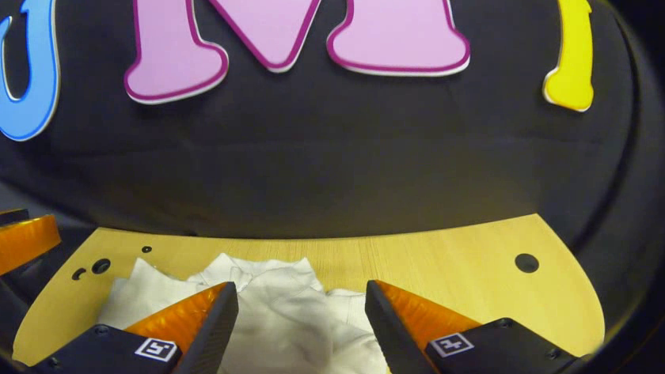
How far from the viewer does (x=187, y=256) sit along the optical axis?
41.6 centimetres

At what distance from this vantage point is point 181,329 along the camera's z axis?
0.08m

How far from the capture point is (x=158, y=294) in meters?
0.31

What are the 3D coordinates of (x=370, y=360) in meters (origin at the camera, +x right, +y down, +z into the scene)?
(0.058, 0.242, 0.242)

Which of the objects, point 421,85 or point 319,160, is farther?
point 319,160

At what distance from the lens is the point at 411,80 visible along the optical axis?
0.24 m

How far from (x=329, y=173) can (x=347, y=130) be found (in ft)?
0.24

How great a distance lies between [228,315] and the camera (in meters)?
0.12

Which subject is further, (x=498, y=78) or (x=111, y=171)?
(x=111, y=171)

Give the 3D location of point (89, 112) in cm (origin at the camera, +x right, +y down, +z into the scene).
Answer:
(-31.6, -11.1, 20.4)

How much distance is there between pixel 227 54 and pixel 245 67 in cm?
2.3

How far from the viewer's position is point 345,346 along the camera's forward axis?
0.26 m

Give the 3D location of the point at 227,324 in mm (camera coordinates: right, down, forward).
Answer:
(-53, 87, 111)

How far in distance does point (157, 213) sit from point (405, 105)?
0.44 m

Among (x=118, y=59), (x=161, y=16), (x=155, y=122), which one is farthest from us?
(x=155, y=122)

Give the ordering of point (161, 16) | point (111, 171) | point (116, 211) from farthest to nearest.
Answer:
1. point (116, 211)
2. point (111, 171)
3. point (161, 16)

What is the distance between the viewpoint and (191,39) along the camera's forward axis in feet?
0.56

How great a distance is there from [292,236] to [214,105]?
28.9cm

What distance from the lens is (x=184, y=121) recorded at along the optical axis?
0.24 metres

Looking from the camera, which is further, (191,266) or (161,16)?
(191,266)

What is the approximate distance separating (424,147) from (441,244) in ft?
0.75

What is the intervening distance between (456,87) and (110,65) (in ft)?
1.30

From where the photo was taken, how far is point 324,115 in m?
0.26
